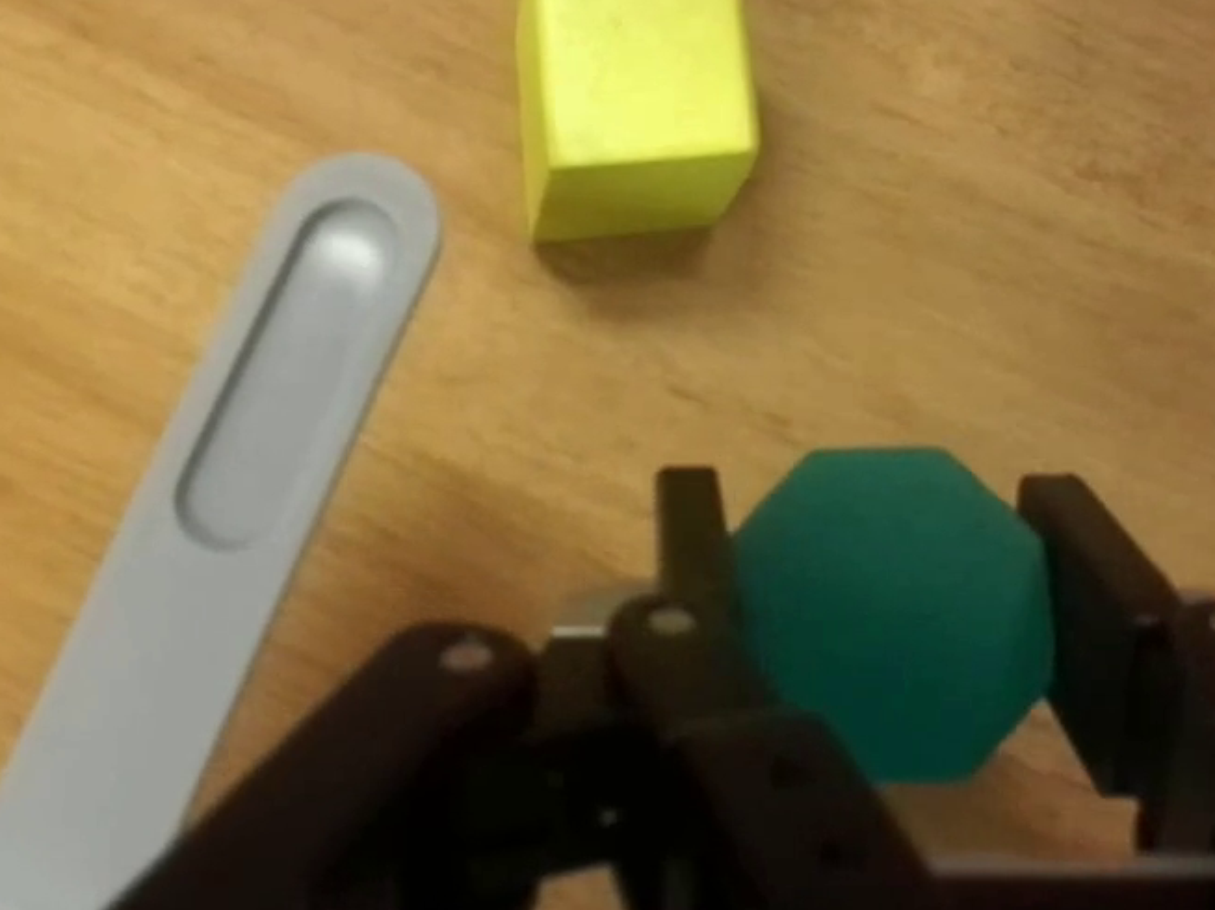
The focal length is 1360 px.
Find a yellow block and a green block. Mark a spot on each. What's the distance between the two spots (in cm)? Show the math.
Yellow block: at (636, 84), depth ≈ 17.9 cm
Green block: at (890, 561), depth ≈ 15.5 cm
Difference across the image ≈ 6.7 cm
Depth difference = 17.9 − 15.5 = 2.4 cm
Total distance = √(difference across the image² + depth difference²) = √(6.7² + 2.4²) = 7.1 cm
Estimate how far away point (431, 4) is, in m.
0.215
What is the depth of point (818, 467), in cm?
16.6
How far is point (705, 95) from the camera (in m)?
0.179
